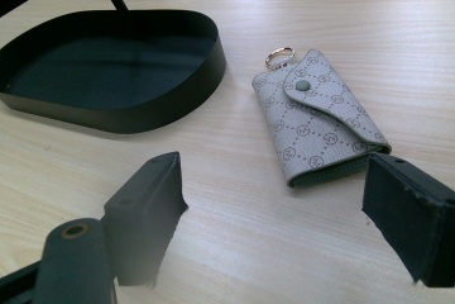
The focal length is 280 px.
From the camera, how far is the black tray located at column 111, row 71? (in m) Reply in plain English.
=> Somewhere near 0.305 m.
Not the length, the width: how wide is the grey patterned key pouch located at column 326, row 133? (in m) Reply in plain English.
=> Around 0.060 m, I'd say.
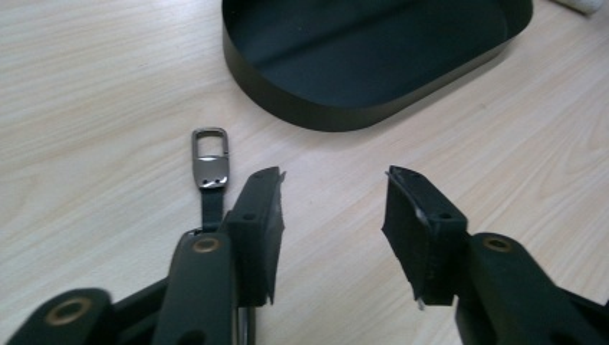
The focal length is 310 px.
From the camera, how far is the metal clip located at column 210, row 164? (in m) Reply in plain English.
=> Somewhere near 0.180 m.
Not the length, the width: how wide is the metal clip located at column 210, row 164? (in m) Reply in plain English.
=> Around 0.020 m, I'd say.
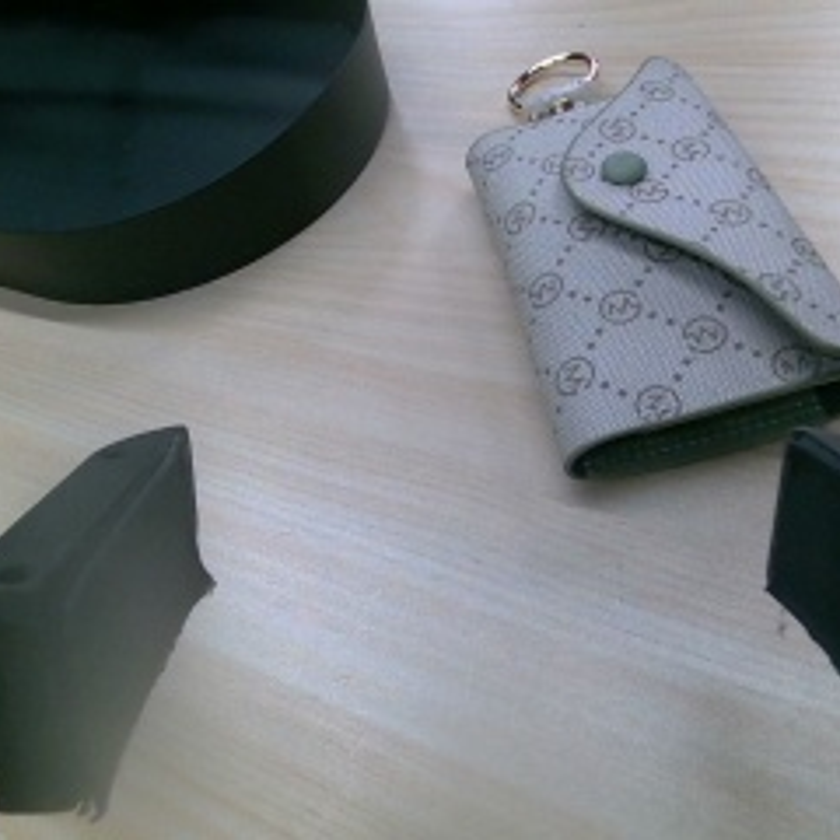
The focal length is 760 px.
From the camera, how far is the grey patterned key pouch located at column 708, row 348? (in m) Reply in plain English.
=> Somewhere near 0.151 m.
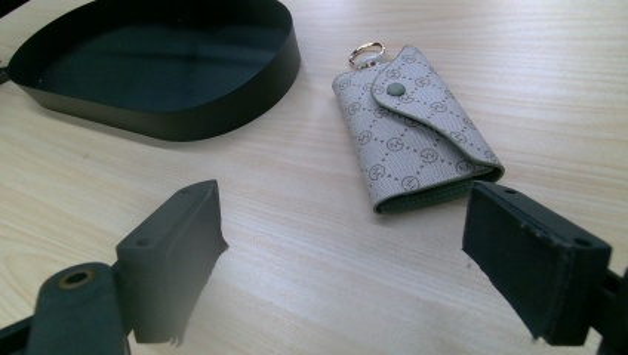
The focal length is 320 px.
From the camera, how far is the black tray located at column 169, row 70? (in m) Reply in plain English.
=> Somewhere near 0.292 m.
